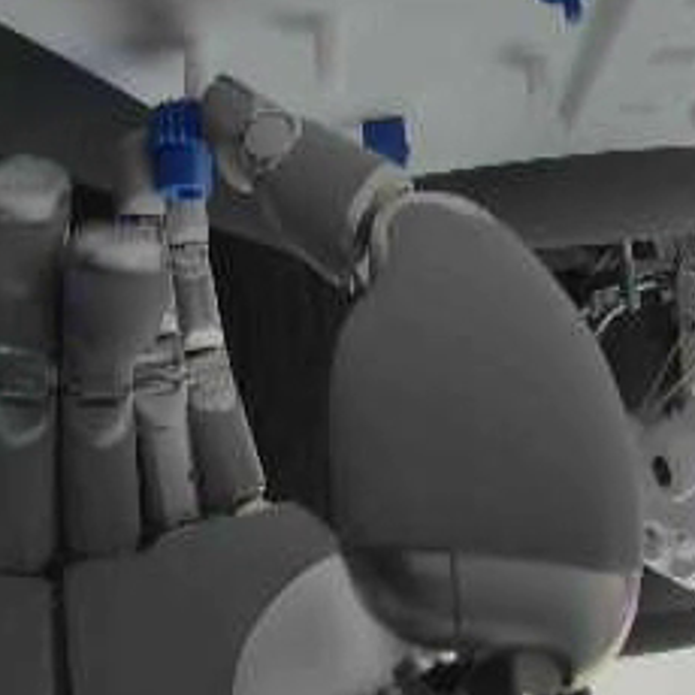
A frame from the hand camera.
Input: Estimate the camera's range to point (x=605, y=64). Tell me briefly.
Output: 11.0 cm from the camera.
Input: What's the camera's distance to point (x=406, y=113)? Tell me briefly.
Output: Looks like 16.3 cm.
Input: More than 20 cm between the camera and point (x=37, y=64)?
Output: No
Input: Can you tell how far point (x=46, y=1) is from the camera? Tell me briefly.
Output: Roughly 7.0 cm.
